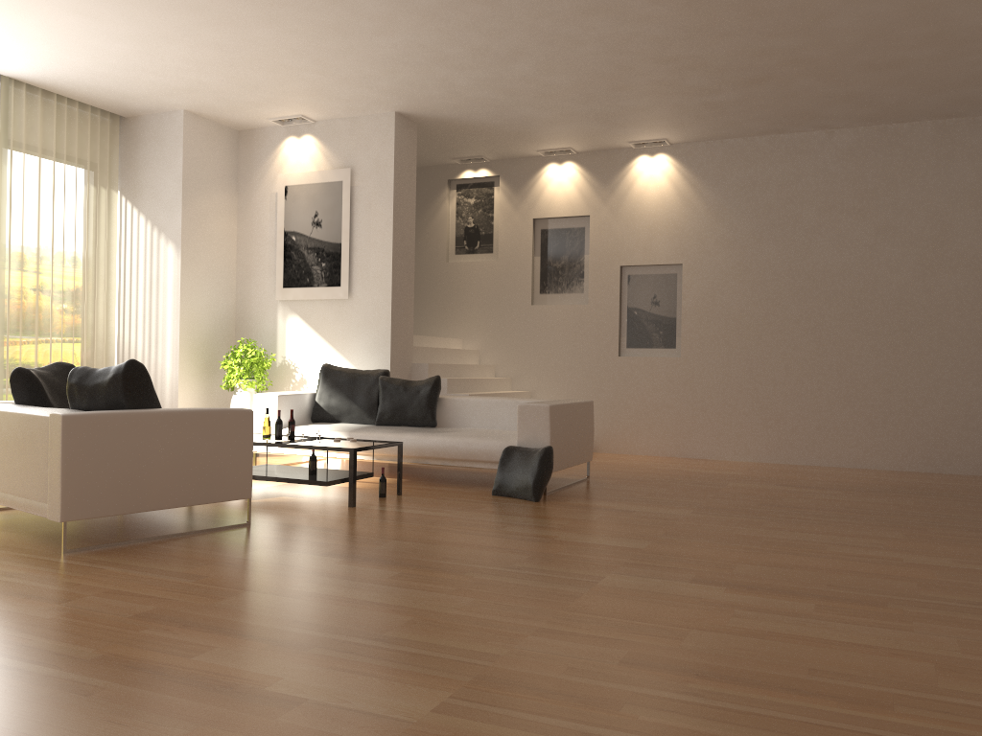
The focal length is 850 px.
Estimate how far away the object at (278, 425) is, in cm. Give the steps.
Edge pixels: (279, 409), (279, 440)
Real size ≈ 24.5 cm
Size in the image = 440 − 409 = 31 px
Distance = focal length × real size / size in the image = 850 × 24.5 / 31 = 671.8 cm
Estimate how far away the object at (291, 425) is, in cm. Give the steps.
Edge pixels: (292, 409), (290, 441)
Real size ≈ 25.9 cm
Size in the image = √((292 − 290)² + (441 − 409)²) = 32 px
Distance = focal length × real size / size in the image = 850 × 25.9 / 32 = 688.0 cm
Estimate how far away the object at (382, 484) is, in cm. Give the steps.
Edge pixels: (382, 467), (381, 498)
Real size ≈ 24.8 cm
Size in the image = √((382 − 381)² + (498 − 467)²) = 31 px
Distance = focal length × real size / size in the image = 850 × 24.8 / 31 = 680.0 cm
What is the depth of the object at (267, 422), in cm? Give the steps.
Edge pixels: (266, 408), (266, 440)
Real size ≈ 25.7 cm
Size in the image = 440 − 408 = 32 px
Distance = focal length × real size / size in the image = 850 × 25.7 / 32 = 682.7 cm
